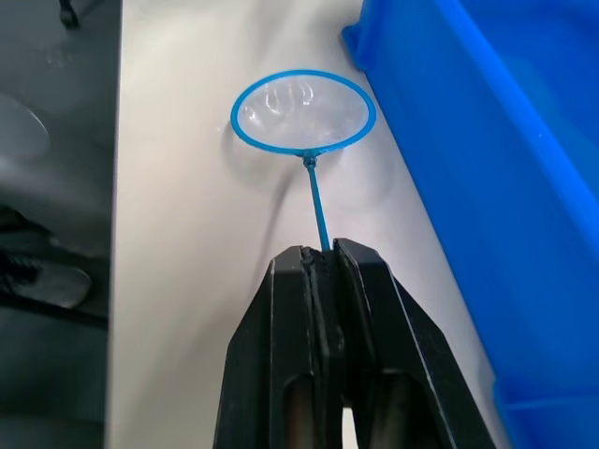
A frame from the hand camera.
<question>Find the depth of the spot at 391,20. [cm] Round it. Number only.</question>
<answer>21</answer>
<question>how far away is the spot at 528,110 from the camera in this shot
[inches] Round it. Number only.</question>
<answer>5</answer>
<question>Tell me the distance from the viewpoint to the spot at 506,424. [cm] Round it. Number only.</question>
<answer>15</answer>
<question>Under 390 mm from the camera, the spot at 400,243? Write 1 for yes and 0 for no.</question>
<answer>1</answer>
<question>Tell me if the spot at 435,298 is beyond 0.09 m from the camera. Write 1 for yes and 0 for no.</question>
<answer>1</answer>
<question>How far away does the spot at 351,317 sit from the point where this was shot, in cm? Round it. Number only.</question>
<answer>7</answer>
